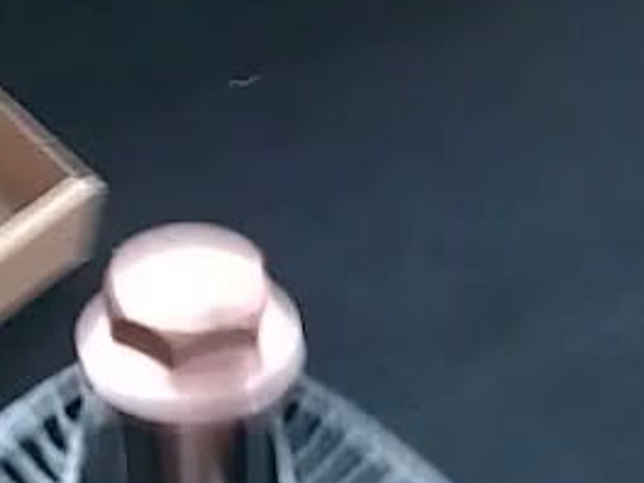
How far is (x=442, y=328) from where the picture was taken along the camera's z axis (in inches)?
15.98

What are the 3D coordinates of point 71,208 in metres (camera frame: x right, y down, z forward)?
(-0.082, -0.011, 0.359)

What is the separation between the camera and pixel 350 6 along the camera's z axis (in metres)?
0.51

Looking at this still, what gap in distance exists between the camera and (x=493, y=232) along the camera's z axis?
1.440ft

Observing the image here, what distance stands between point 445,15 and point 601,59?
0.251 ft

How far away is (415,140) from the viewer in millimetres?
462

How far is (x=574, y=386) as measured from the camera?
0.40 meters

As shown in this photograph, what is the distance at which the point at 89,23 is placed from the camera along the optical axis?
18.33 inches

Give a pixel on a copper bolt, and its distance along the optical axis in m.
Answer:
(189, 364), 0.114 m

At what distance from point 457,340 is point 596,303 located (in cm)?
6.3

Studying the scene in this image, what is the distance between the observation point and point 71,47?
454mm

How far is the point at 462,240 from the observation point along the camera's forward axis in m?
0.43

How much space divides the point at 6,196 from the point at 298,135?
0.403 feet

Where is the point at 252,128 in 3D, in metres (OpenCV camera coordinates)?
(-0.028, -0.046, 0.447)

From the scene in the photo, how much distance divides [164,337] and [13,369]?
26.5 cm
